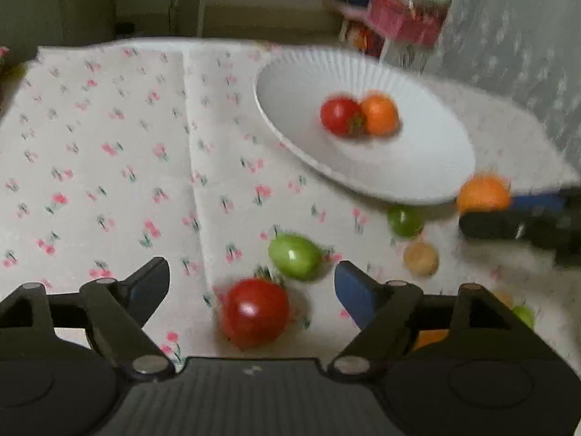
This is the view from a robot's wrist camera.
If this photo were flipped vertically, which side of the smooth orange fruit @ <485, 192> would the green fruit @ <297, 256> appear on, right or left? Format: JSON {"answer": "left"}
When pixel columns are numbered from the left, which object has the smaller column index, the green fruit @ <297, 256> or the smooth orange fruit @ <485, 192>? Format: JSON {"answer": "the green fruit"}
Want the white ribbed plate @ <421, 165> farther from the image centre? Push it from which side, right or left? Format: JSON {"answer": "left"}
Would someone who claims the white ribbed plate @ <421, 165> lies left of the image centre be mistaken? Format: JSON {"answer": "yes"}
